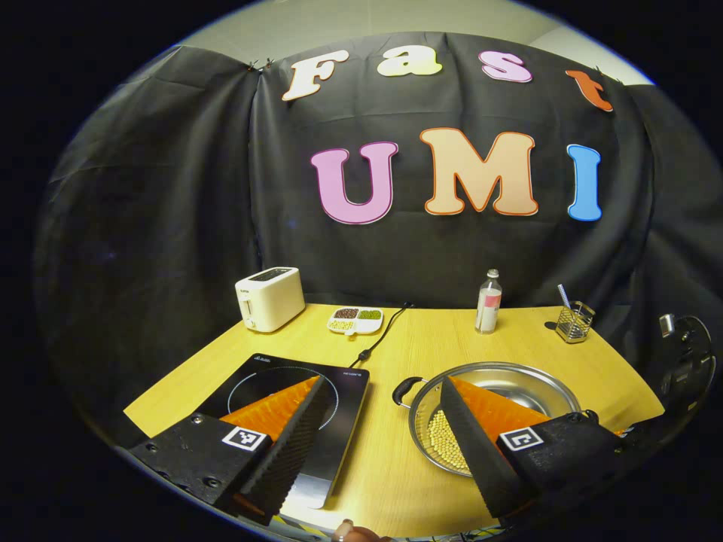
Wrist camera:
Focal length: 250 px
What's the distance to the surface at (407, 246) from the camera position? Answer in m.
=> I'd estimate 0.753 m.
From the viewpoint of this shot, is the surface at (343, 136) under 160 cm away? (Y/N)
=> Y.
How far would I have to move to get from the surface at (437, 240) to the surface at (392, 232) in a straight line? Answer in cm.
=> About 14.9 cm apart.
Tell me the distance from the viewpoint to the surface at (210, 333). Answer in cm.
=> I'd say 68.9 cm.
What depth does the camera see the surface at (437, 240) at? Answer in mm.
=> Its depth is about 711 mm.
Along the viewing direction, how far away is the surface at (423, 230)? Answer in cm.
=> 71.7 cm, roughly.
